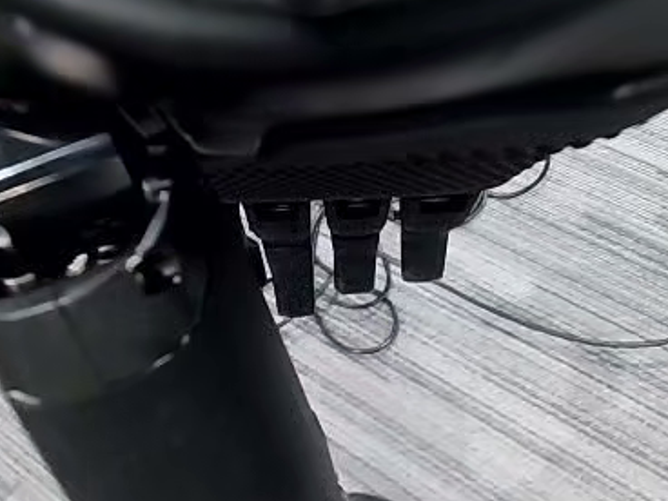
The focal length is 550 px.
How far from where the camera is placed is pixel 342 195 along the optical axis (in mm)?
78

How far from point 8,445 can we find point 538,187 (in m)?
0.744

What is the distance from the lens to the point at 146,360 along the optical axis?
0.211 feet

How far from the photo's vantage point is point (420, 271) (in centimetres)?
15.5

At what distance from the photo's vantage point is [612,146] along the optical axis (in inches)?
27.34

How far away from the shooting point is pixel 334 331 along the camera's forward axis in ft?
2.153

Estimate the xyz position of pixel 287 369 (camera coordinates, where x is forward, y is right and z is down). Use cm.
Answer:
(8.6, -0.8, 1.9)

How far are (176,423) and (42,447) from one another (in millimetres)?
18

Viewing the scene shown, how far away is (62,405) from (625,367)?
2.159 ft

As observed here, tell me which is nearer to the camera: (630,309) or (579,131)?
(579,131)

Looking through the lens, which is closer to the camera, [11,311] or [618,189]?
[11,311]

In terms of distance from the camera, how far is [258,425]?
0.075 m

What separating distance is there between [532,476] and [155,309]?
2.008 ft

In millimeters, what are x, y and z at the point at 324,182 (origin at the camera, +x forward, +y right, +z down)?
(73, -1, -9)

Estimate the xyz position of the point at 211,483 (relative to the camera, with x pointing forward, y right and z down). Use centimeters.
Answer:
(7.0, -1.7, 3.2)

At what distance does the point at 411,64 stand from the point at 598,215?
683 millimetres

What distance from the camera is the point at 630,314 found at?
62.8cm

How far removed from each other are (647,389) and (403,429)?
0.260 m

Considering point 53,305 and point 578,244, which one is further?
point 578,244

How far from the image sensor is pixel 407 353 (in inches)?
25.00

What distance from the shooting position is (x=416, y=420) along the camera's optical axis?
23.93 inches
